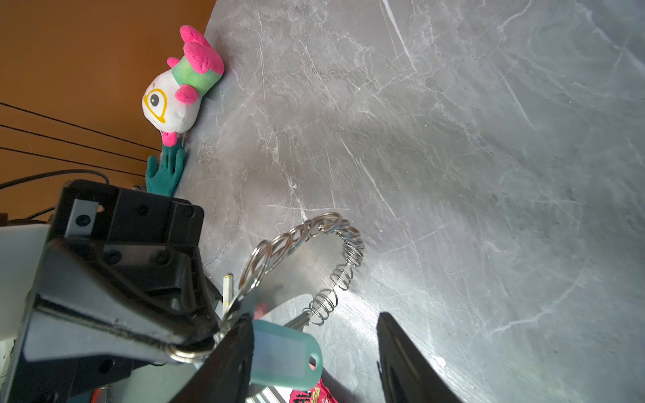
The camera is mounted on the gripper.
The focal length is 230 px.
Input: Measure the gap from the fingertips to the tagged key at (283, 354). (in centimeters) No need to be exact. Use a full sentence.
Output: Measured at the fingertips, my distance to the tagged key at (283, 354) is 2 centimeters.
